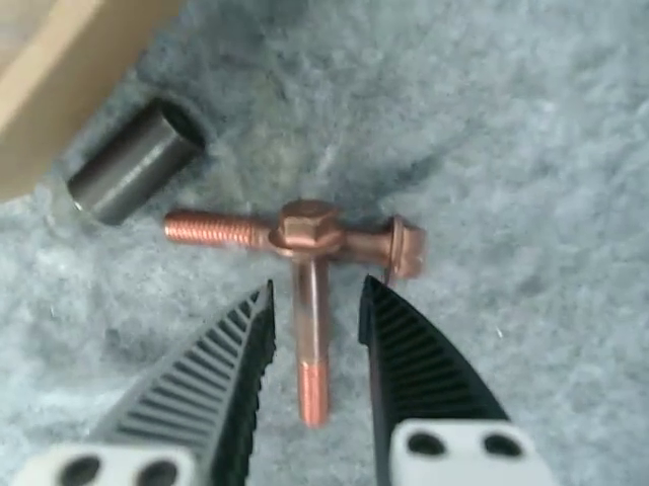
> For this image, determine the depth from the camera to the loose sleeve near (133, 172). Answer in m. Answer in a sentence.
Relative to the camera, the loose sleeve near (133, 172) sits at a depth of 0.119 m.
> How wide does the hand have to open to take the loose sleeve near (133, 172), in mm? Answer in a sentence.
The physical width of the loose sleeve near (133, 172) comes out to 19 mm.
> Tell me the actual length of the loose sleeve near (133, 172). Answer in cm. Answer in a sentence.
At its longest, the loose sleeve near (133, 172) measures roughly 3.9 cm.
